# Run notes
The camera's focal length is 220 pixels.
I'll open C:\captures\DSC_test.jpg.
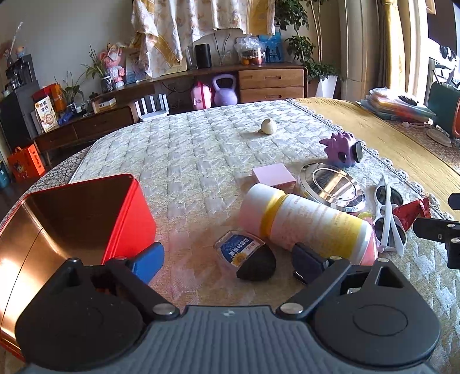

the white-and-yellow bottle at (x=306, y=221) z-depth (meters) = 0.15
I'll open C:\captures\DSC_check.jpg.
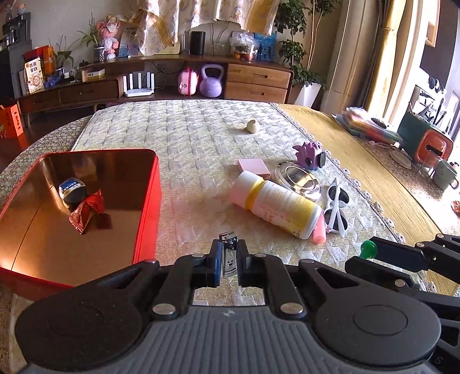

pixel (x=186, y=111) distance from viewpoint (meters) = 0.52
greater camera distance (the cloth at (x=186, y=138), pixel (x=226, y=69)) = pixel (x=226, y=69)
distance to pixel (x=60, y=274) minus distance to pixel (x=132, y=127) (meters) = -0.26
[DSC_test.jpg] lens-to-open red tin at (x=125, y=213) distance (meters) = 0.15
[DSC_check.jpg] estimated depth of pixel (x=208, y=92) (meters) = 1.58
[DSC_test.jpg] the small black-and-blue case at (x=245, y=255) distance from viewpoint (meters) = 0.17
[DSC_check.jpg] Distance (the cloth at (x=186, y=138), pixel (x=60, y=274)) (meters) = 0.33
